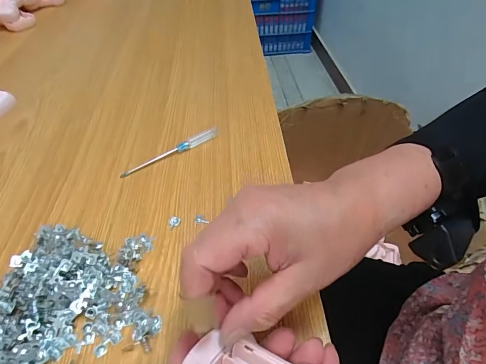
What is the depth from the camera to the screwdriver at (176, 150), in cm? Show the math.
Edges: (120, 176), (216, 131)
Real size parallel to the image plane: about 12.5 cm
Apparent size = sqrt((216 - 120)^2 + (176 - 131)^2) = 106 px
Focal length: about 340 px
Distance from the camera = focal length * real size / apparent size = 340 * 12.5 / 106 = 40.1 cm
